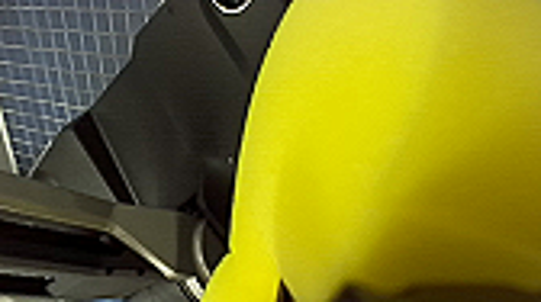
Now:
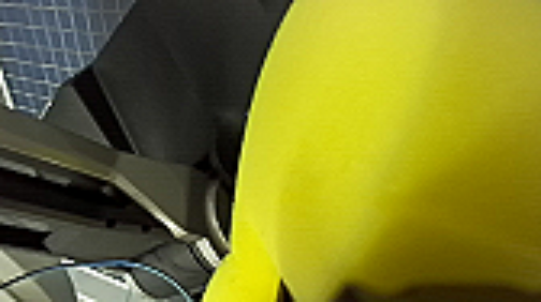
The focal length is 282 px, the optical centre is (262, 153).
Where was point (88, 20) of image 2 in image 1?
[85, 62]
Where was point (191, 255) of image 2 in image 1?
[181, 293]
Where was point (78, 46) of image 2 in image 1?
[75, 85]
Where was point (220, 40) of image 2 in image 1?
[208, 97]
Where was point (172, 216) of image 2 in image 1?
[162, 259]
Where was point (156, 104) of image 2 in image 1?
[150, 148]
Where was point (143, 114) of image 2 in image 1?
[138, 156]
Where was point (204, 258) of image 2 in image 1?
[196, 295]
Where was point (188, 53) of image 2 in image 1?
[179, 106]
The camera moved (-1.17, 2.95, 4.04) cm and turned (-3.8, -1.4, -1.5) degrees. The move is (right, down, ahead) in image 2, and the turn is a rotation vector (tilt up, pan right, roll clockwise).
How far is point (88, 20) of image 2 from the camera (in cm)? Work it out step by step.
In image 1: (85, 62)
Lens distortion: small
With the camera's turn undone = (85, 62) rotated by (3.8, 1.4, 1.5) degrees = (93, 38)
Parallax in y = 38 - 20 = 18 px
Pixels from centre = 38 - 153 = -115 px
Depth = (focal length * move down - pixels from centre * move ahead) / parallax = (282 * 2.95 - (-115) * 4.04) / 18 = (831.9 - (-464.6)) / 18 = 1296.5 / 18 = 72.0 cm
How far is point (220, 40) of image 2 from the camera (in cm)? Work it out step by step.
In image 1: (208, 97)
Lens distortion: small
With the camera's turn undone = (208, 97) rotated by (3.8, 1.4, 1.5) degrees = (216, 76)
Parallax in y = 76 - 40 = 36 px
Pixels from centre = 76 - 153 = -77 px
Depth = (focal length * move down - pixels from centre * move ahead) / parallax = (282 * 2.95 - (-77) * 4.04) / 36 = (831.9 - (-311.08)) / 36 = 1142.98 / 36 = 31.7 cm
